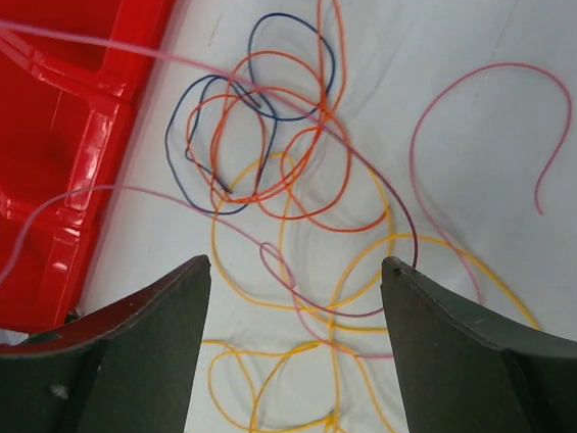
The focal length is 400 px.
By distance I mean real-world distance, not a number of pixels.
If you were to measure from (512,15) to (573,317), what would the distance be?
0.144 m

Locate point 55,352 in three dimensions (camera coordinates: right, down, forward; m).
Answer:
(-0.037, 0.022, 0.063)

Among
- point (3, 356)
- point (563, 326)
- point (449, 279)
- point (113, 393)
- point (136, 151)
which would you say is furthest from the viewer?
point (136, 151)

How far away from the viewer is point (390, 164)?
0.224 metres

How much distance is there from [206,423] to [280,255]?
0.485ft

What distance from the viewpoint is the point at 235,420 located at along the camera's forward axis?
286mm

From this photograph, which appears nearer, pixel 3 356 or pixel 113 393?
pixel 3 356

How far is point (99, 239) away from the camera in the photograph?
15.61 inches

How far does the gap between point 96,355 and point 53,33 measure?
0.447 meters

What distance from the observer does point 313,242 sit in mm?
252

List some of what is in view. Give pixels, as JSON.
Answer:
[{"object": "looped cables", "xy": [293, 176]}]

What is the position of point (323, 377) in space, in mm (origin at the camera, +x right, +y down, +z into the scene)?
(21, 99, 244)

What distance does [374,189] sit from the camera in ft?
0.751

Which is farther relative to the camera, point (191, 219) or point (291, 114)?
point (191, 219)

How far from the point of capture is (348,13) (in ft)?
0.794

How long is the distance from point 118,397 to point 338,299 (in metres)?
0.176

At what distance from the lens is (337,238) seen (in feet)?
0.792

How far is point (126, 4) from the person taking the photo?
303mm
